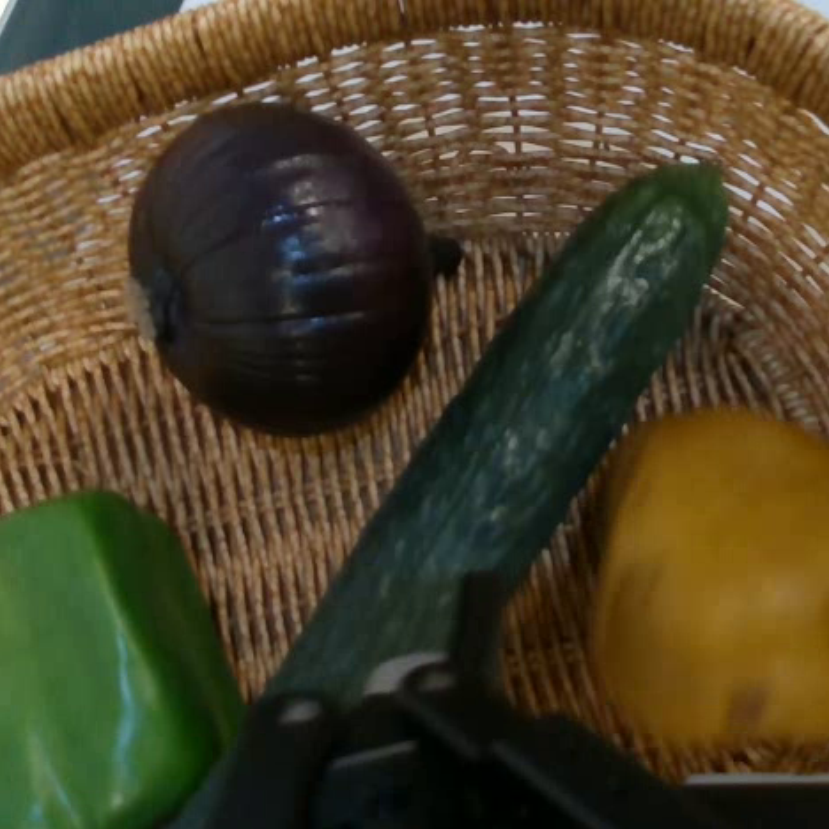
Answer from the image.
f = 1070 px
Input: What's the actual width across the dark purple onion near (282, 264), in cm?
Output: 7.7 cm
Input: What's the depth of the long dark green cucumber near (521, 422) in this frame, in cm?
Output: 25.2 cm
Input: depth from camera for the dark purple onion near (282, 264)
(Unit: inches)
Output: 9.4 in
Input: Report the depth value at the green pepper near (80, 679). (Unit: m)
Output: 0.237 m
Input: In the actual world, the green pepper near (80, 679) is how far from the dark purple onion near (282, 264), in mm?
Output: 101 mm
